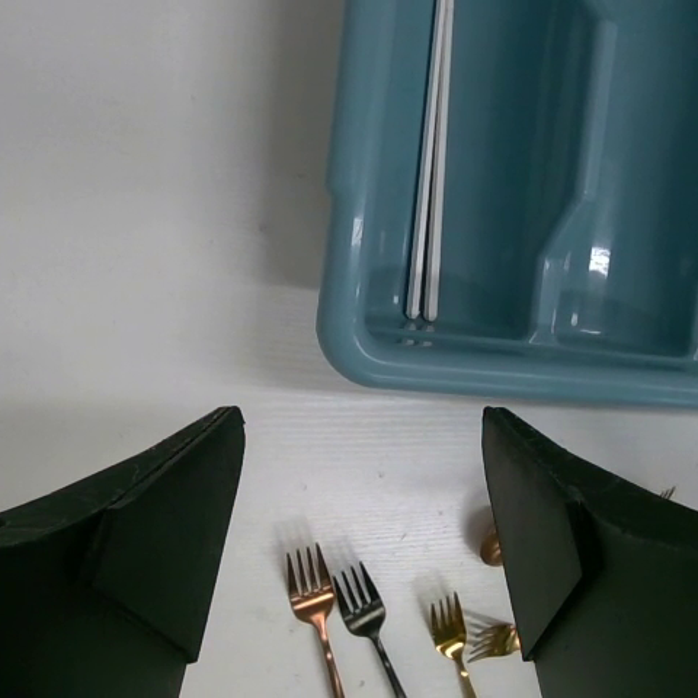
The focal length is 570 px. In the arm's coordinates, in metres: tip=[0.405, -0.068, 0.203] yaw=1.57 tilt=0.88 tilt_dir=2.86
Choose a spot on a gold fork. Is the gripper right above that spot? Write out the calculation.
Gold fork: at (310, 596)
Spot straight below the gripper: (267, 369)
Error right in the image ≈ 0.023 m
Error up in the image ≈ -0.140 m
Image right, in the arm's axes = (cos(yaw), sin(yaw)) = (cos(1.57), sin(1.57)) = (0.001, 1.000)
Image up, in the arm's axes = (-sin(yaw), cos(yaw)) = (-1.000, 0.001)
Move = error right * image right + error up * image up = 0.023 * (0.001, 1.000) + (-0.140) * (-1.000, 0.001) = (0.140, 0.023) m
Goal = tip + move = (0.405, -0.068) + (0.140, 0.023) = (0.545, -0.045) m
Length of the move = sqrt(0.140^2 + 0.023^2) = 0.142 m
Lined up (within 0.02 m)? 0.142 >= 0.02, so no
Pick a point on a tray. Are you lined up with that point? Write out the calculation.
Tray: at (611, 199)
Spot straight below the gripper: (267, 369)
Error right in the image ≈ 0.225 m
Error up in the image ≈ 0.106 m
Image right, in the arm's axes = (cos(yaw), sin(yaw)) = (cos(1.57), sin(1.57)) = (0.001, 1.000)
Image up, in the arm's axes = (-sin(yaw), cos(yaw)) = (-1.000, 0.001)
Move = error right * image right + error up * image up = 0.225 * (0.001, 1.000) + 0.106 * (-1.000, 0.001) = (-0.106, 0.225) m
Goal = tip + move = (0.405, -0.068) + (-0.106, 0.225) = (0.299, 0.157) m
Length of the move = sqrt((-0.106)^2 + 0.225^2) = 0.249 m
Lined up (within 0.02 m)? 0.249 >= 0.02, so no
